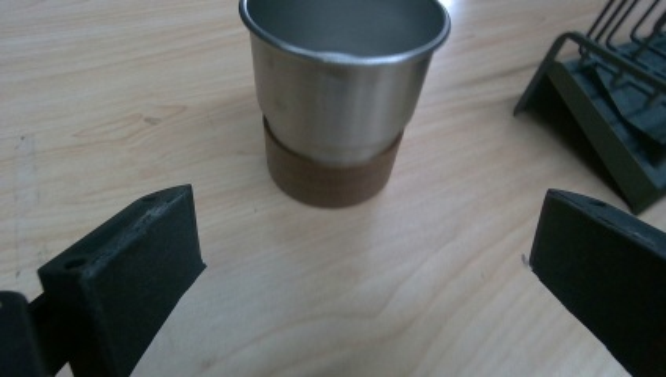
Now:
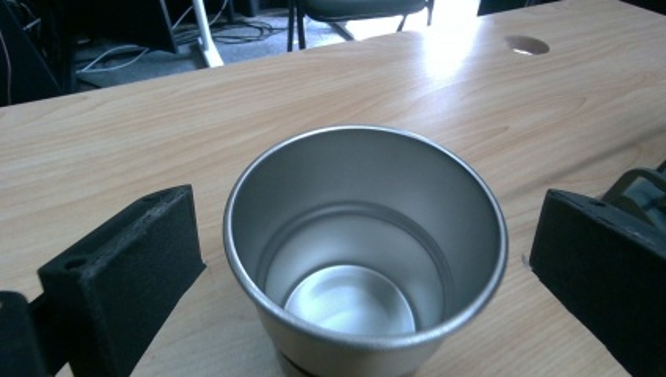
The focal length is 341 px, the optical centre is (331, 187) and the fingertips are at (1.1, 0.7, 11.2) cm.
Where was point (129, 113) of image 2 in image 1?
[123, 7]
